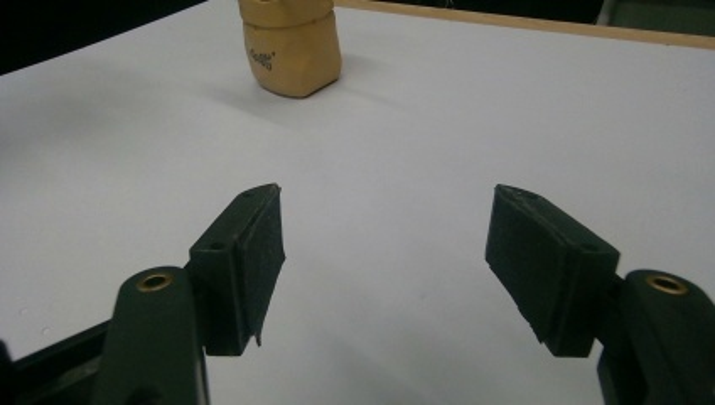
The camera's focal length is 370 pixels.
**The spot at (415, 68) and the spot at (322, 198): distance? Use centimetres. Return JSON.**
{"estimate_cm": 17.7}

**Between the spot at (220, 387) and the spot at (96, 135), what's the distance? Use centimetres. Return JSON.**
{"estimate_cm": 25.6}

**The spot at (322, 198) and the spot at (503, 53): how much farther off is the second one? Use centimetres. Return JSON.**
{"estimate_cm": 11.6}

**Is the spot at (415, 68) or the spot at (618, 115) the nearer one? Return JSON.**
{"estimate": "spot at (618, 115)"}

**Please report the distance between the lens and the spot at (220, 387). Use centimetres. Return JSON.**
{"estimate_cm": 14.2}

**Are the camera and the spot at (96, 135) separated by more than 58 centimetres? Return JSON.**
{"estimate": false}

**What distance separates the spot at (228, 166) from the spot at (503, 53)? Use centimetres. Return JSON.**
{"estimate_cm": 25.9}

**So how far away from us is the spot at (228, 166) in this picture? Use centimetres. Return JSON.**
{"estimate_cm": 24.8}

